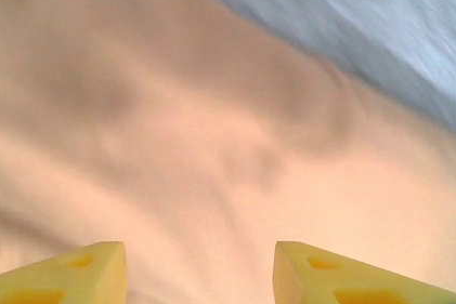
distance left right from fingers to the tan cloth at (50, 97) (millimeters)? left by 41
What forward distance along the tool axis separates the fingertips from the tan cloth at (50, 97) (millimeters)? Number only. 36
